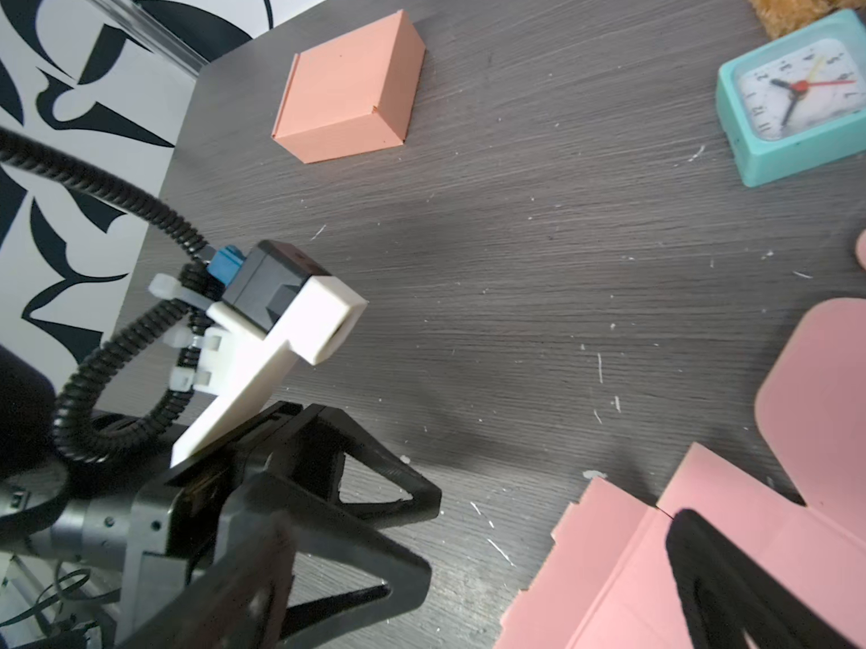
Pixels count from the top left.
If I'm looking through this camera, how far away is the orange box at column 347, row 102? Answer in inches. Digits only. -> 14.0
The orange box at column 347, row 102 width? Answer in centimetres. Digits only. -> 16.9
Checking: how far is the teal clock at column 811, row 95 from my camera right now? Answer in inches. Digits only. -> 7.2
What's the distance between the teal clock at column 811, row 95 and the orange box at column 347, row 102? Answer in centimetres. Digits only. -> 34.2
